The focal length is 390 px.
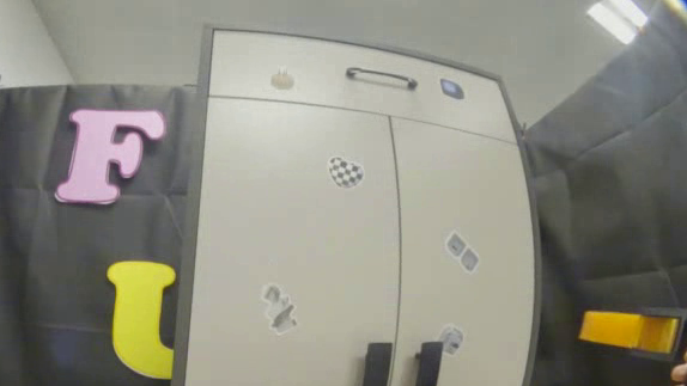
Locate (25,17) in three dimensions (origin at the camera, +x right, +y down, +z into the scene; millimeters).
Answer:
(-1759, -1397, 1552)

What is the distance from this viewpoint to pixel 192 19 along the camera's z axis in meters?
2.173

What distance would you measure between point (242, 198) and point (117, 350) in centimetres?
61.6

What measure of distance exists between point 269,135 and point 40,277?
73.1 cm

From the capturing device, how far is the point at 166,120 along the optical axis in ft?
3.351

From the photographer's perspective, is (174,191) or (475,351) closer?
(475,351)

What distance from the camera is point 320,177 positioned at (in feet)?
1.648

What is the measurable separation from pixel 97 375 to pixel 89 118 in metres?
0.836

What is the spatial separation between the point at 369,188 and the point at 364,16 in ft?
7.183

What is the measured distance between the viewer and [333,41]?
625 mm

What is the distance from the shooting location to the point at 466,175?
59.1cm

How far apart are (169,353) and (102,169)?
23.37 inches

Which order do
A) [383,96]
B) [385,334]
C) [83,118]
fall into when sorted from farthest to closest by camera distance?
[83,118], [383,96], [385,334]

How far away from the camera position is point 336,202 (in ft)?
1.632

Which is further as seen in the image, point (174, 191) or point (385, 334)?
point (174, 191)

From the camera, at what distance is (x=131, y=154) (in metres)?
0.929

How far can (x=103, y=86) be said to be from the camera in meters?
1.018

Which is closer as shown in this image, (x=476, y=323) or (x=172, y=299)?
(x=476, y=323)

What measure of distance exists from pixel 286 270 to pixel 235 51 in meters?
0.387

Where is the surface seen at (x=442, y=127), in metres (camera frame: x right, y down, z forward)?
(0.169, -0.121, 0.611)

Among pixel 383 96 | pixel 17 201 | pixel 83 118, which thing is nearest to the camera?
pixel 383 96

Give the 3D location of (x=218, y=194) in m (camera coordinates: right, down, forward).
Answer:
(-0.151, 0.001, 0.448)

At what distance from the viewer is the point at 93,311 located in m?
0.721
